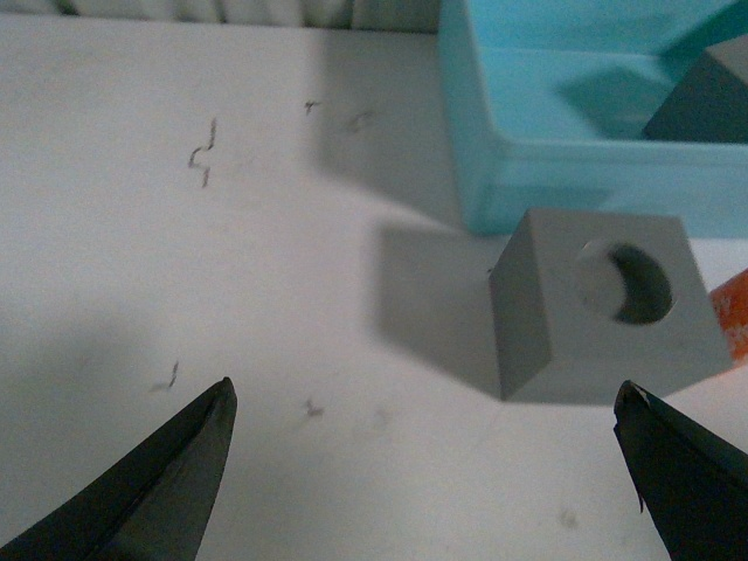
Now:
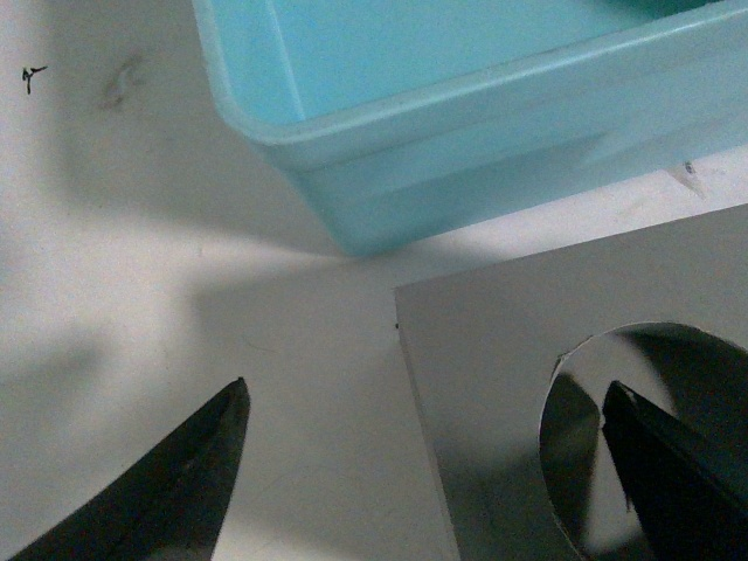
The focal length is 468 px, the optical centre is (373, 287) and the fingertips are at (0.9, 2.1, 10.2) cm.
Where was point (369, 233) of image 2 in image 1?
[495, 213]
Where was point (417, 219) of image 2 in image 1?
[519, 213]
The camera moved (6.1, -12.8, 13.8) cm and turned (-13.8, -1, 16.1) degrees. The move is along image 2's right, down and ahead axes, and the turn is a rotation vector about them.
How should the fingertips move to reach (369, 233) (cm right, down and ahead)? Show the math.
In image 1: (495, 213)
Lens distortion: small
Corrected for the turn = (495, 213) rotated by (13.8, 1, -16.1) degrees = (470, 55)
Disparity in y = 55 - 233 = -178 px
Pixels from centre = 55 - 287 = -232 px
Depth = (focal length * move down - pixels from centre * move ahead) / disparity = (468 * (-12.8) - (-232) * 13.8) / (-178) = (-5990.4 - (-3201.6)) / (-178) = -2788.8 / (-178) = 15.7 cm
Right of the camera = (x - centre x) * depth / focal length = (369 - 373) * 15.7 / 468 = -0.1 cm
Down from the camera = (y - centre y) * depth / focal length = (233 - 287) * 15.7 / 468 = -1.8 cm
Offset = (right, down, depth) - fingertips = (-0.1, -1.8, 15.7) - (0.9, 2.1, 10.2) = (-1.0, -3.9, 5.5) cm
Between the fingers? no
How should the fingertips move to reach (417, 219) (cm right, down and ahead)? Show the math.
In image 1: (519, 213)
Lens distortion: small
Corrected for the turn = (519, 213) rotated by (13.8, 1, -16.1) degrees = (495, 47)
Disparity in y = 47 - 219 = -172 px
Pixels from centre = 47 - 287 = -240 px
Depth = (focal length * move down - pixels from centre * move ahead) / disparity = (468 * (-12.8) - (-240) * 13.8) / (-172) = (-5990.4 - (-3312)) / (-172) = -2678.4 / (-172) = 15.6 cm
Right of the camera = (x - centre x) * depth / focal length = (417 - 373) * 15.6 / 468 = 1.5 cm
Down from the camera = (y - centre y) * depth / focal length = (219 - 287) * 15.6 / 468 = -2.3 cm
Offset = (right, down, depth) - fingertips = (1.5, -2.3, 15.6) - (0.9, 2.1, 10.2) = (0.6, -4.4, 5.4) cm
Between the fingers? no
